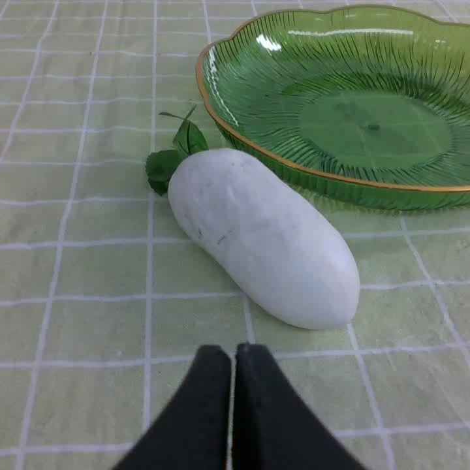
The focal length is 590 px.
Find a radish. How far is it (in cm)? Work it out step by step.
Pixel: (262, 234)
Edge pixels: (221, 266), (295, 191)
Apparent size = √((295 − 221)² + (266 − 191)²) = 105 px
True size ≈ 5.0 cm
Depth = focal length × true size / apparent size = 590 × 5.0 / 105 = 28.1 cm
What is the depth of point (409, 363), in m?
0.27
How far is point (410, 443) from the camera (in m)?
0.24
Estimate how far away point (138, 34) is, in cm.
52.4
